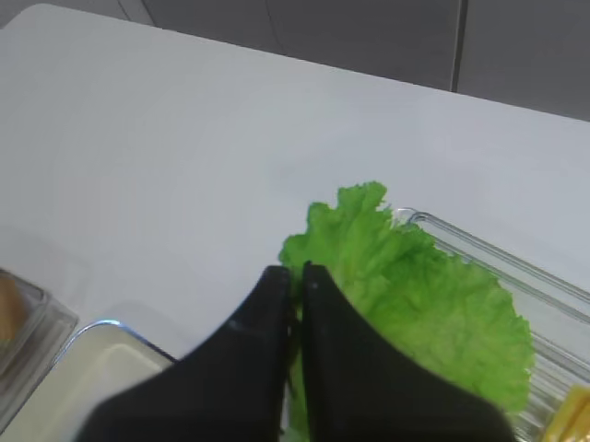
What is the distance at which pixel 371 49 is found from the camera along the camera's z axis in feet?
2.75

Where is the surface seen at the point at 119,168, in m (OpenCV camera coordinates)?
(-0.176, -0.038, 0.447)

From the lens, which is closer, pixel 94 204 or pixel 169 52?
pixel 94 204

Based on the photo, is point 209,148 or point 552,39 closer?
point 209,148

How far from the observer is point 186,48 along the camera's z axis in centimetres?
52.6

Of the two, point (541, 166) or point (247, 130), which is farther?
point (247, 130)

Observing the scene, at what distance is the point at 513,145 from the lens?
37.1 cm

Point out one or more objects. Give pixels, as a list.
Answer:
- lettuce leaf (406, 285)

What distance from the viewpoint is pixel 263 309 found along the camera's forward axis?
3.59 inches

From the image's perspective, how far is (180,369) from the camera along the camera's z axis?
0.07 m

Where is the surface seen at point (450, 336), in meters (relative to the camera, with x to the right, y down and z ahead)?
(0.089, 0.076, 0.265)

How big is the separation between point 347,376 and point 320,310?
0.03 m

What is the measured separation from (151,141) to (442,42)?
1.731 ft

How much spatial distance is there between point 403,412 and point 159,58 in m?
0.54

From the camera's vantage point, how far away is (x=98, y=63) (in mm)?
544

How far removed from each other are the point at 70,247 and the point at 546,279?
38.5 centimetres

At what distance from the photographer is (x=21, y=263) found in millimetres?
410

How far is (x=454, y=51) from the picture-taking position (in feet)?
2.46
